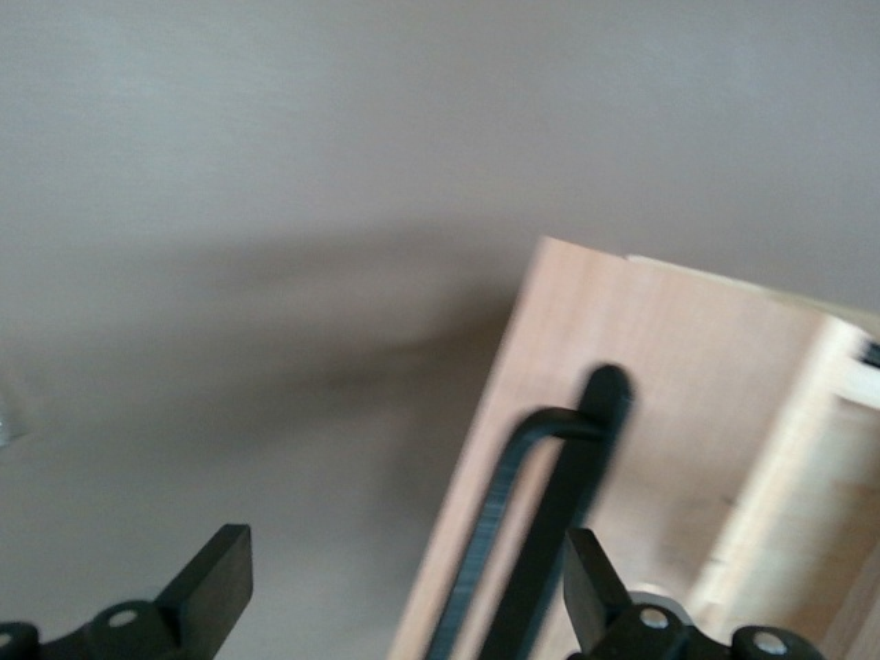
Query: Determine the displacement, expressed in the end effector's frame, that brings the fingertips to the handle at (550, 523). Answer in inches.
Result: Move 2.2 inches to the right, 1.2 inches down and 1.9 inches forward.
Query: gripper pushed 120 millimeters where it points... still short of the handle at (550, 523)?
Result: no
